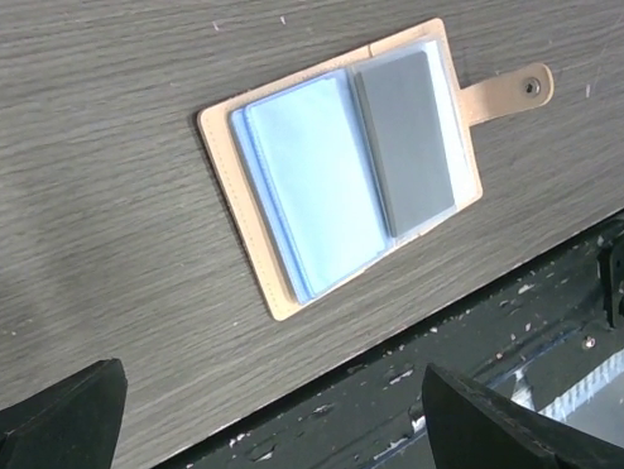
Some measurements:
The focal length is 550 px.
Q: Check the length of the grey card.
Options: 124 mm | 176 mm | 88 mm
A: 88 mm
